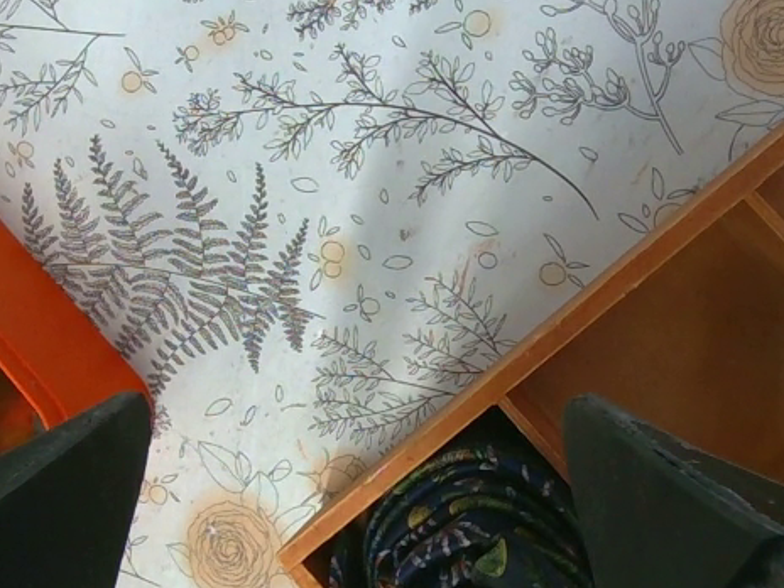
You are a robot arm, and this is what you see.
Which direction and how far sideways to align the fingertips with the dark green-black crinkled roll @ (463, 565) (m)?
0.030m to the right, more or less.
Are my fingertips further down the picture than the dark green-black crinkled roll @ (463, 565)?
No.
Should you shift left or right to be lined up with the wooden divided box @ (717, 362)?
right
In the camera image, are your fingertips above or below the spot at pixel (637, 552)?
In the camera image, the fingertips are above the spot at pixel (637, 552).
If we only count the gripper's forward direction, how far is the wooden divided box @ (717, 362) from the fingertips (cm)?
5.9cm or so.
